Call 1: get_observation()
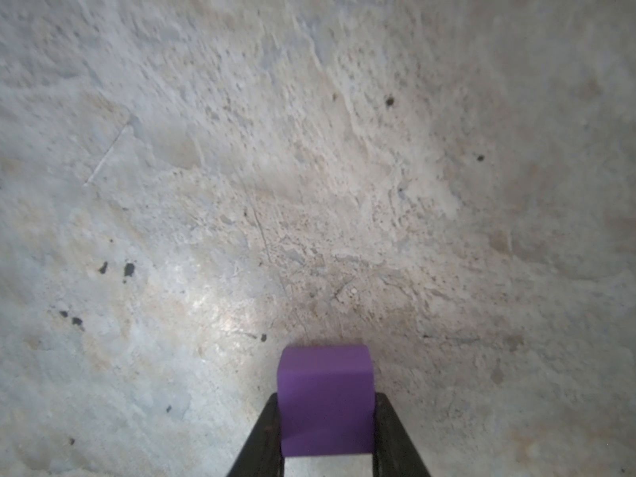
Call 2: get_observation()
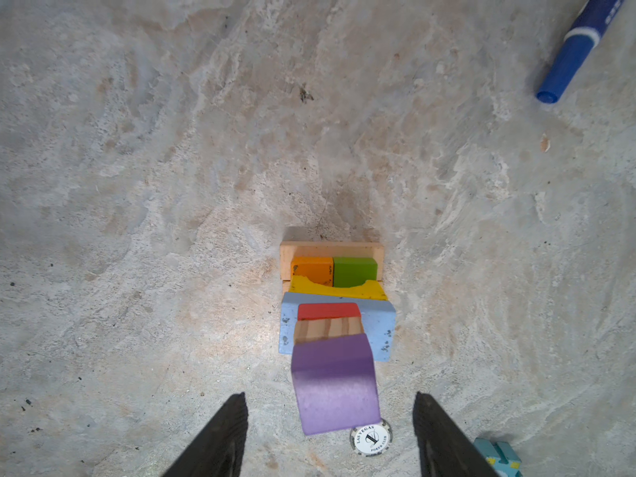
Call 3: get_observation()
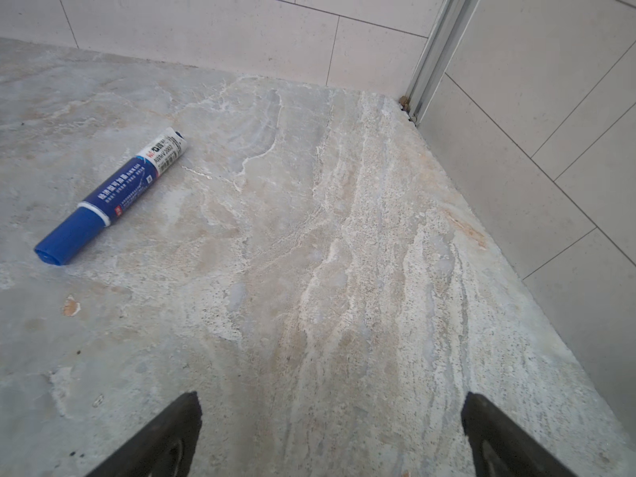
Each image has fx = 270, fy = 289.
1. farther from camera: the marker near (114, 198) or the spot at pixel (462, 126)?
The spot at pixel (462, 126)
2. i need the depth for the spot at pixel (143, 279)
Approximately 0.171 metres
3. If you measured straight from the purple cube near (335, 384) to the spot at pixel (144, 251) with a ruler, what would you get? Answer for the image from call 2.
Approximately 0.179 metres
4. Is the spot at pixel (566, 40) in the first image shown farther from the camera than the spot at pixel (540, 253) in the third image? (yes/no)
No
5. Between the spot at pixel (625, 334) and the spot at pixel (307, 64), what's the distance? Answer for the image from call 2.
Approximately 0.341 metres
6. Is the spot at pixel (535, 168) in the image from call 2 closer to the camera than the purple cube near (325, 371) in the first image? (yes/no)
No
